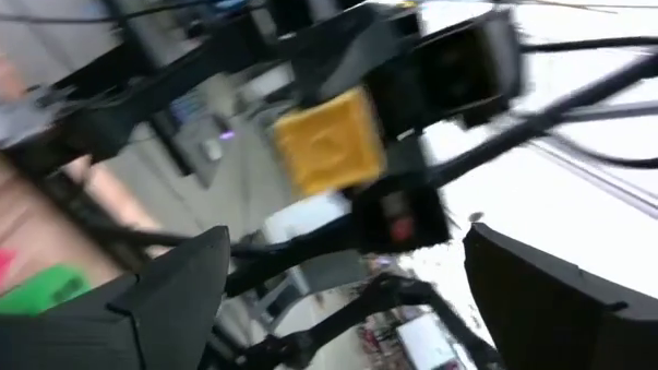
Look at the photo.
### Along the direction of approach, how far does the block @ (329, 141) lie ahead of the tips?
Close to 2.8 cm.

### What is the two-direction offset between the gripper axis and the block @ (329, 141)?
Move the gripper 0.4 cm to the left and 2.4 cm up.

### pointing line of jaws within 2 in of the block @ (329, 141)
Yes.

